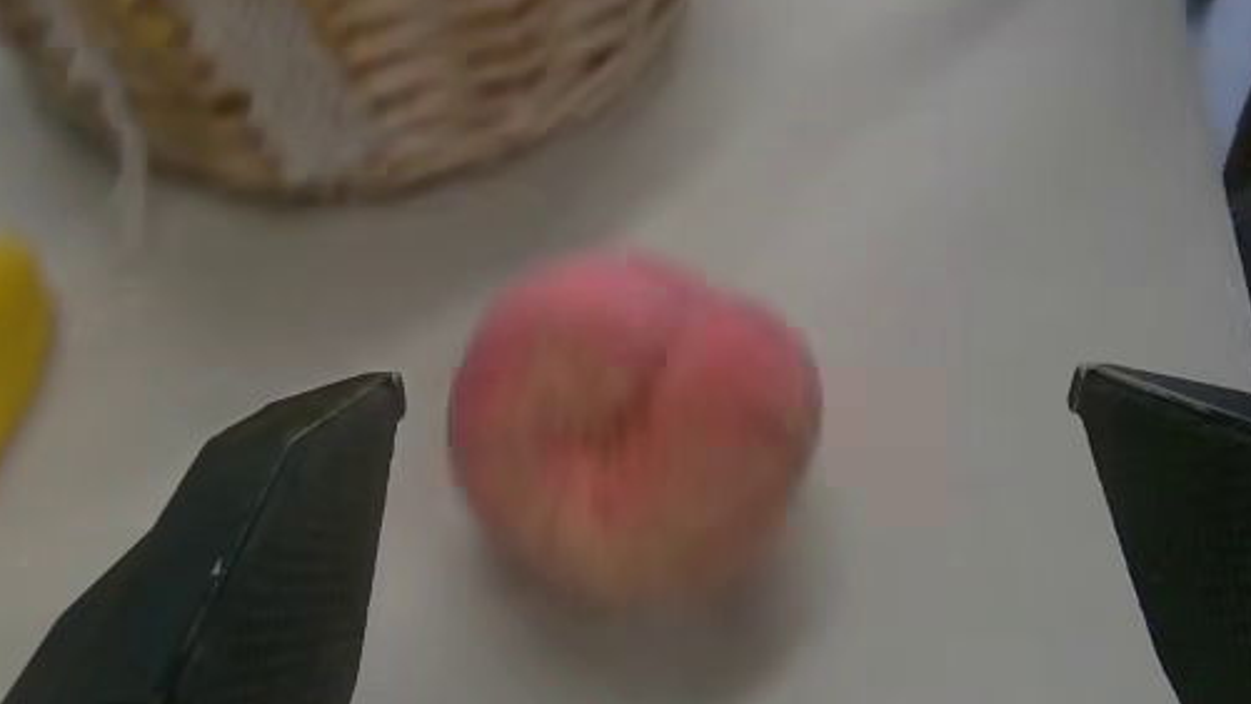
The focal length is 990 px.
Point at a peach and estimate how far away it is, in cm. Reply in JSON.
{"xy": [632, 420], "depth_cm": 14.7}
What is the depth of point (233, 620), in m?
0.063
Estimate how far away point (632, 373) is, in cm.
14.5
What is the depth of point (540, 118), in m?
0.243
